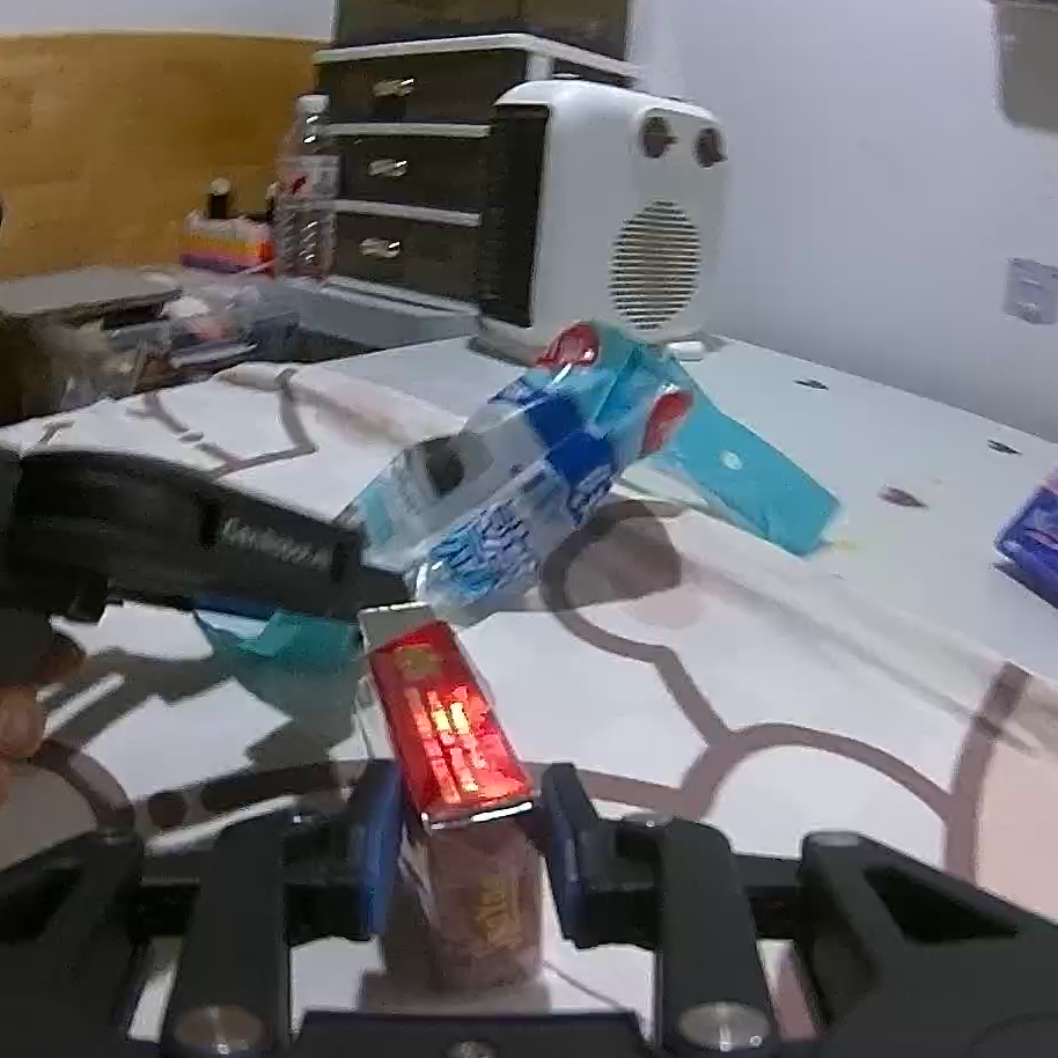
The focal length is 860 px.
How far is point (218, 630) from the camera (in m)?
0.293
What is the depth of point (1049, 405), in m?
0.680
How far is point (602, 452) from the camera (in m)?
0.327
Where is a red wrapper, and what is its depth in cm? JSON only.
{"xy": [453, 726], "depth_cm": 16.1}
